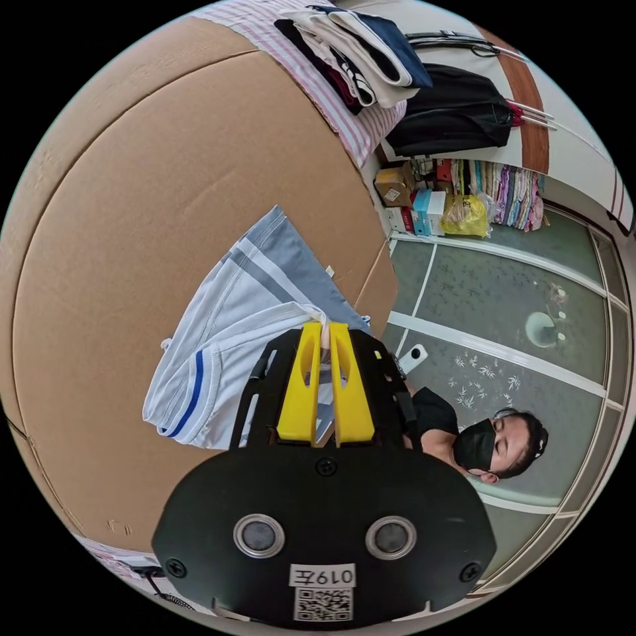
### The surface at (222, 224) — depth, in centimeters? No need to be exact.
21 centimeters.

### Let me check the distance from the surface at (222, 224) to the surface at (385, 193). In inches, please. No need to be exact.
82 inches.

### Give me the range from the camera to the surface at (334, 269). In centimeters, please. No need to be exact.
40 centimeters.

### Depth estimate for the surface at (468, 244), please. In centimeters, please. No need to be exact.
154 centimeters.

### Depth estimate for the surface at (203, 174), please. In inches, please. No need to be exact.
7 inches.

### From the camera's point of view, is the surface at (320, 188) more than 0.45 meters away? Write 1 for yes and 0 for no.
0

